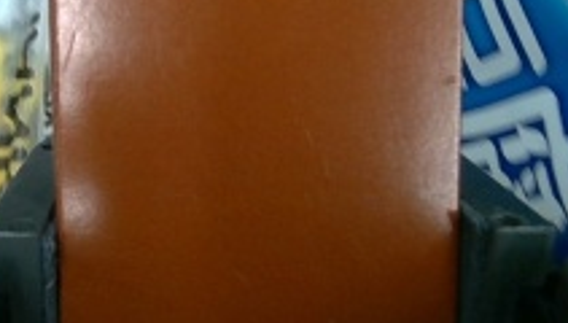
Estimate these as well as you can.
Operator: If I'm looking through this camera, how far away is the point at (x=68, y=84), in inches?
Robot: 2.6 inches
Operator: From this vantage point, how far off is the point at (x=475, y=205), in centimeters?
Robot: 7.9 centimeters
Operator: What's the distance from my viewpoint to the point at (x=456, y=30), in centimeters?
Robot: 7.3 centimeters
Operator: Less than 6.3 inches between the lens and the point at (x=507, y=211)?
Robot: yep
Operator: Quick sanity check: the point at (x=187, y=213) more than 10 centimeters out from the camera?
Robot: nope
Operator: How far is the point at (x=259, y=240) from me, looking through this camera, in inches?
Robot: 2.8 inches
